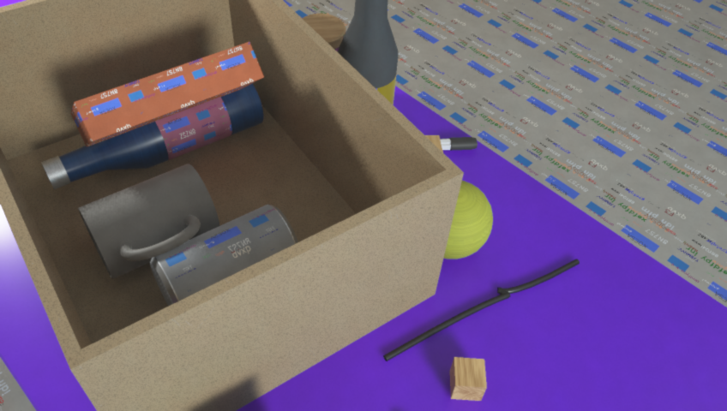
Please tell me whether the can at (221,253) or the bottle at (160,138) is farther from the camera.
(A) the can
(B) the bottle
B
Estimate the camera's range to the spot at (400,348).
(A) 32 cm
(B) 58 cm
B
How far do you reckon the plug at (459,143) is from the can at (221,253)?
(A) 57 cm
(B) 32 cm
B
The spot at (590,125) vs the spot at (91,169), which is nearer the lens?
(A) the spot at (91,169)
(B) the spot at (590,125)
A
I'm checking: the mug at (149,219) further than 100 cm from the camera?
(A) Yes
(B) No
B
